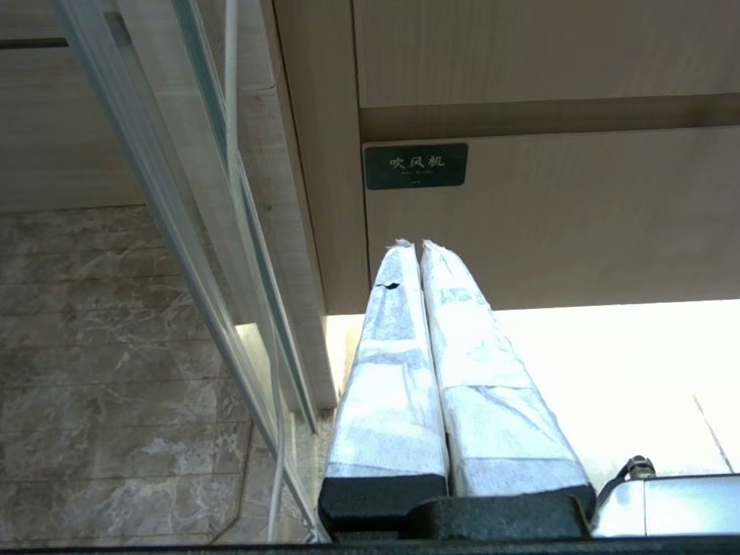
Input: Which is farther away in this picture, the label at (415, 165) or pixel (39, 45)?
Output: pixel (39, 45)
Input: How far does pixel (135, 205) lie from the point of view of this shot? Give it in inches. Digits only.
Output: 44
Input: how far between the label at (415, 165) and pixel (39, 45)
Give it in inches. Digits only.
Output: 31
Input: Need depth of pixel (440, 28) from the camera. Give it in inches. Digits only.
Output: 16
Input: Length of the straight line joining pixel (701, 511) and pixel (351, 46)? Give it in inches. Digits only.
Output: 21
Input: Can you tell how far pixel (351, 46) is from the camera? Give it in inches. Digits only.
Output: 16
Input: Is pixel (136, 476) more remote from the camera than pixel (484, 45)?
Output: yes
